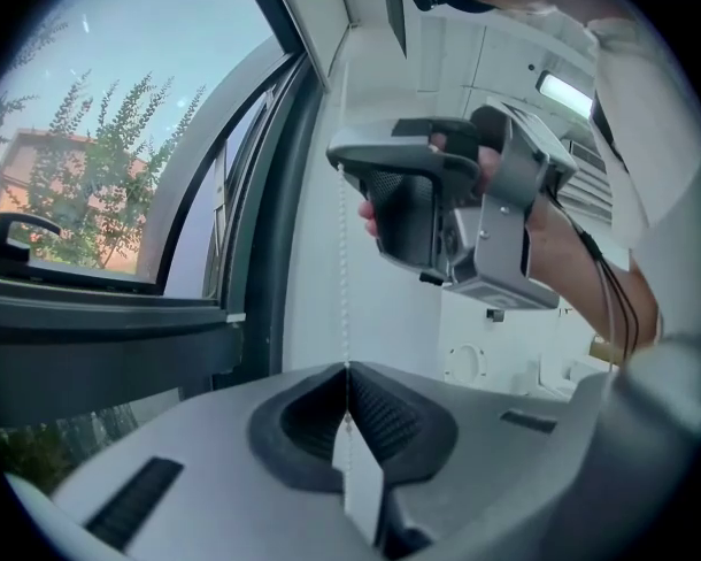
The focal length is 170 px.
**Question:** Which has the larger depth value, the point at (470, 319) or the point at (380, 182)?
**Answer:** The point at (470, 319).

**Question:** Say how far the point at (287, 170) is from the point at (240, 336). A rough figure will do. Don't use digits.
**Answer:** Twenty-eight centimetres.

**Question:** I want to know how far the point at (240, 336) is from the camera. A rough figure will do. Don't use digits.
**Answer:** Twenty-three centimetres.

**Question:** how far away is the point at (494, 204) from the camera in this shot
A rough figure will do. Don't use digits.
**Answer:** Seven centimetres.

